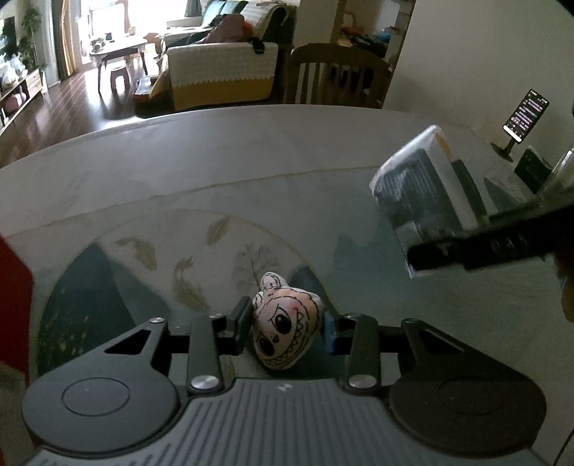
Query: Tell me the distance between the camera and the surface at (229, 37). (Unit: metres)
Result: 1.325 metres.
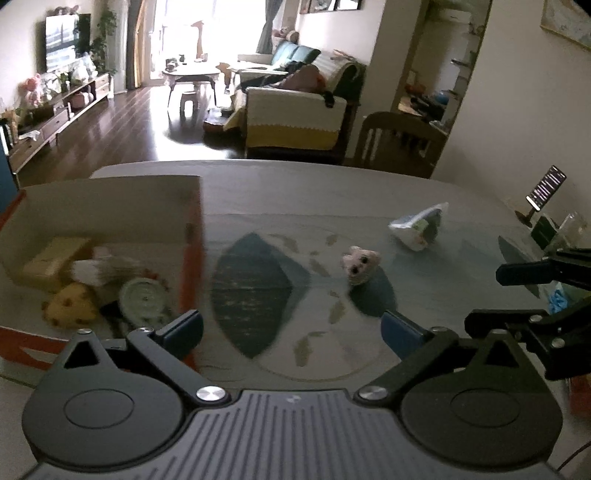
Query: Tell me the distance between the camera and the surface at (239, 93). (Unit: metres)
Result: 2.054 metres.
